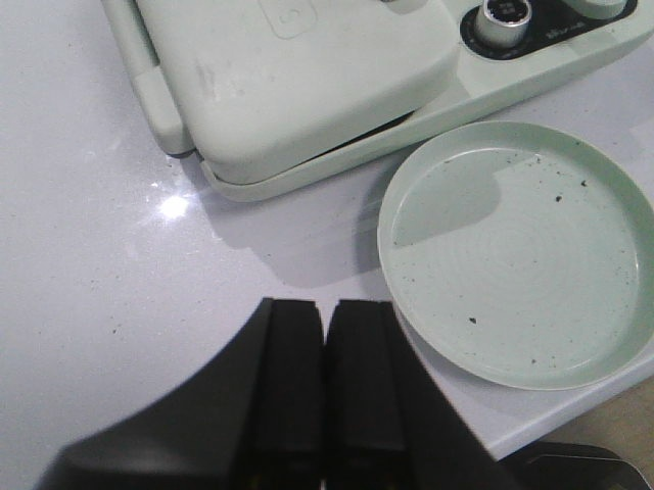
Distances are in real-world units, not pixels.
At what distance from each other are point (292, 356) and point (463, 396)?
24.9 cm

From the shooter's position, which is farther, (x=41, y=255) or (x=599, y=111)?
(x=599, y=111)

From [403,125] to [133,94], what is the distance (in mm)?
222

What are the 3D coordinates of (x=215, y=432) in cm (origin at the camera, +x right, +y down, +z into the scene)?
(-1.5, 2.8, 6.7)

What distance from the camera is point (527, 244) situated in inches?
13.41

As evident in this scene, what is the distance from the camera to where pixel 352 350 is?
9.3cm

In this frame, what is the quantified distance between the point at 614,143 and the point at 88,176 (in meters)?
0.391

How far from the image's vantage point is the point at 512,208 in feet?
1.151

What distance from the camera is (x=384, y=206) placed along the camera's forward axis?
0.338m

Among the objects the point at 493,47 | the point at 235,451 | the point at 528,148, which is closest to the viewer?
the point at 235,451

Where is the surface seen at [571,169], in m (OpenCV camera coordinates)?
(0.175, -0.038, 0.362)

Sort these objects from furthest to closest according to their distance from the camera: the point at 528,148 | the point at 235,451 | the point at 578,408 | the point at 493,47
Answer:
the point at 528,148 > the point at 493,47 > the point at 578,408 > the point at 235,451

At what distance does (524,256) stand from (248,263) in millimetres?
186

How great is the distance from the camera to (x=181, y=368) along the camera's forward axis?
1.035 ft

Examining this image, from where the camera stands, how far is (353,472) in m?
0.070

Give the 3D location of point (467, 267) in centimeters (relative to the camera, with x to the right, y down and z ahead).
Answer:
(9.3, 3.0, 33.5)

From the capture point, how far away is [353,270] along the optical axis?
0.340m

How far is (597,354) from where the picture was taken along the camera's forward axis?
311 millimetres

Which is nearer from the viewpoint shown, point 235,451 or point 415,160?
point 235,451

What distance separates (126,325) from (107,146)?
0.140 meters

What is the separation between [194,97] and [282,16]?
0.229 feet

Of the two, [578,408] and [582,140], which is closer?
[578,408]

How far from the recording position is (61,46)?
0.421 meters
